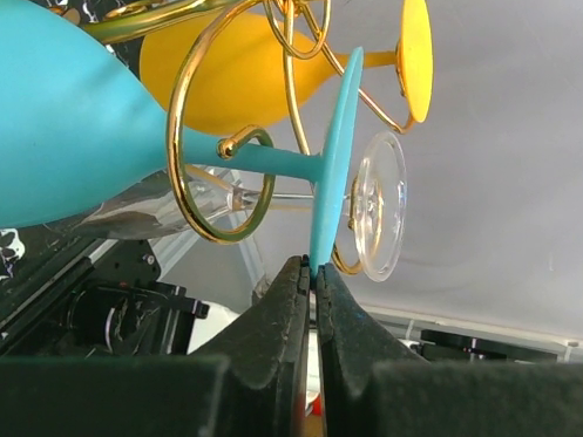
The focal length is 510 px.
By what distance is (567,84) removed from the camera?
47.1 cm

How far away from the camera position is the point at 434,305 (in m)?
0.714

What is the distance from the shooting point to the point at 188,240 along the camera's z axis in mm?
657

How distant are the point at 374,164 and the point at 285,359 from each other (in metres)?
0.168

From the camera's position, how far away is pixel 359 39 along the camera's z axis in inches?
20.85

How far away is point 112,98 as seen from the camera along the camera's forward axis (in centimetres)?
15.4

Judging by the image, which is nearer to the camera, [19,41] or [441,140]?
[19,41]

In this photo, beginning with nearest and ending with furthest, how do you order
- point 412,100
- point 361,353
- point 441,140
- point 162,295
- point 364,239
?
point 361,353 < point 364,239 < point 412,100 < point 162,295 < point 441,140

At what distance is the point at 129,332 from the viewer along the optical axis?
0.434 metres

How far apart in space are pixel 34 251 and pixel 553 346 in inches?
24.37

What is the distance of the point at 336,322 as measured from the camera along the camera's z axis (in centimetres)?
9.5

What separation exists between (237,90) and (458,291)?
48.5cm

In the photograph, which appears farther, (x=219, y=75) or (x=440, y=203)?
(x=440, y=203)

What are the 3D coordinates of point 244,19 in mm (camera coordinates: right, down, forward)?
(-28, -121, 307)

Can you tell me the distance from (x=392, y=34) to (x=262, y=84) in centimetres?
26.0

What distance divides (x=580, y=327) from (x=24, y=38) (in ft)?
2.246

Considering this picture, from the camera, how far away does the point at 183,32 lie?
319 mm

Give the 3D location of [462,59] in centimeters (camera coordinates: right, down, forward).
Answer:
(17.3, -16.0, 49.7)

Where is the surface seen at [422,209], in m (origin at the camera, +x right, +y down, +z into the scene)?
(0.165, -0.012, 0.624)

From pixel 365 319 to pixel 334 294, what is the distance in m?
0.015

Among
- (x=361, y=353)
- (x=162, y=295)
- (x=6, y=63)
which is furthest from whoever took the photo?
(x=162, y=295)

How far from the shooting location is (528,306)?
64.4 cm

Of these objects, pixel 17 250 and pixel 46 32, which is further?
pixel 17 250
